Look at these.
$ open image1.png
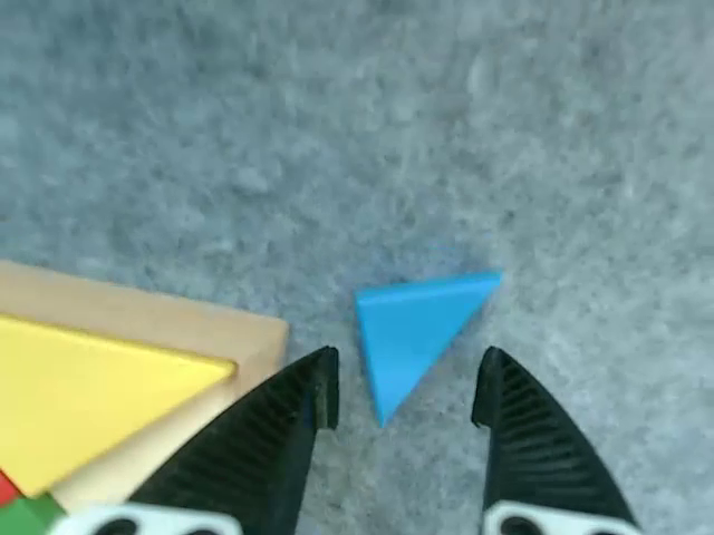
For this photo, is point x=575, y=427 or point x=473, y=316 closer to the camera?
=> point x=575, y=427
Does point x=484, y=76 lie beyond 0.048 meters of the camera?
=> yes
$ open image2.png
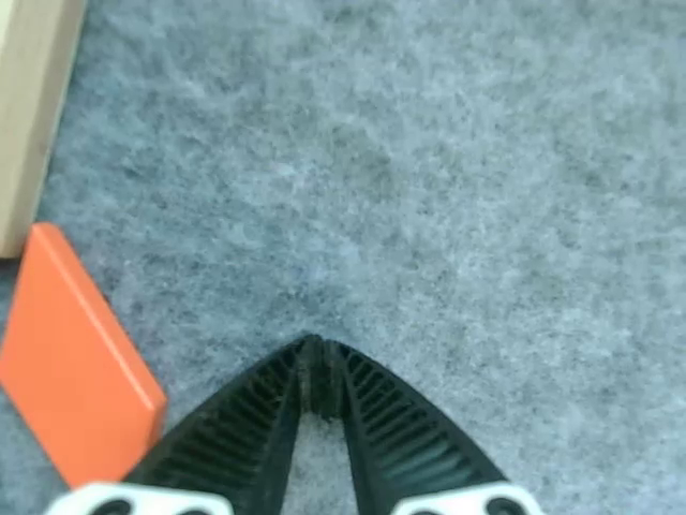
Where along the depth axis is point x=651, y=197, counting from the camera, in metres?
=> about 0.142 meters
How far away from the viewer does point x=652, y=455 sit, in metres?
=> about 0.147 meters
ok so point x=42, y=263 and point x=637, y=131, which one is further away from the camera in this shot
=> point x=637, y=131
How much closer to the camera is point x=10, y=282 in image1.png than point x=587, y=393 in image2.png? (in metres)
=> 0.023 meters
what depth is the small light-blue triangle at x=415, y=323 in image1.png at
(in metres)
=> about 0.121 meters
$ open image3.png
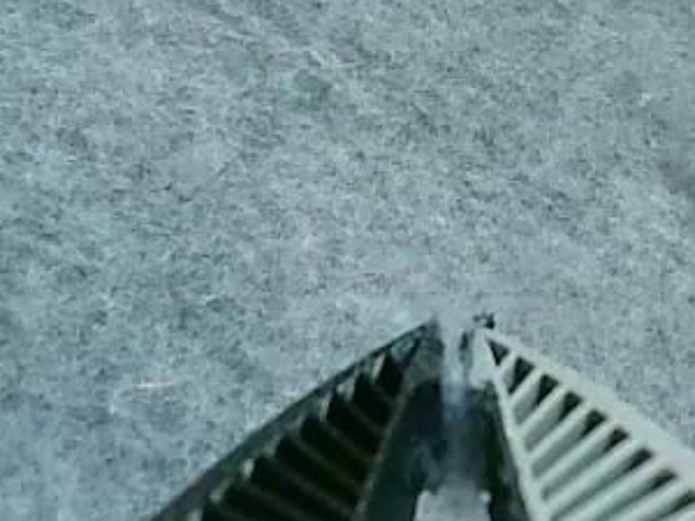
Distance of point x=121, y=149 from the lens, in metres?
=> about 0.195 meters
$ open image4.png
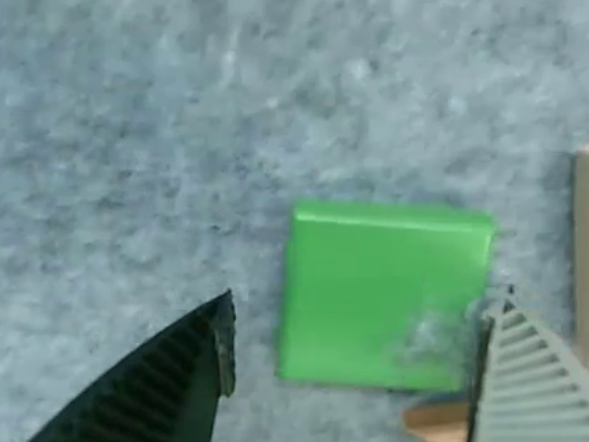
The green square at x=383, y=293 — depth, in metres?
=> about 0.115 meters
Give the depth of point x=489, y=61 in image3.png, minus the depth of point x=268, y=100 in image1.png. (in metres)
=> 0.102 meters
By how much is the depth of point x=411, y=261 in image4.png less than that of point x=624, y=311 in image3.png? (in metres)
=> 0.088 meters
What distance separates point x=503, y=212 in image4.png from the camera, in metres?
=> about 0.118 meters
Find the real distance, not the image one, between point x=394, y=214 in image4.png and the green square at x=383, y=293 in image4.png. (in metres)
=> about 0.015 meters
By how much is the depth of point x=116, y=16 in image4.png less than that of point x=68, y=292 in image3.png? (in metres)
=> 0.078 meters
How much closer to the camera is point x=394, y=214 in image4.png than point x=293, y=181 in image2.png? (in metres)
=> 0.024 meters
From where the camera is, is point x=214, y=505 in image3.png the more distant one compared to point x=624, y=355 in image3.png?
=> no
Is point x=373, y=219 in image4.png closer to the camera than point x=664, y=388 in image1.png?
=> yes
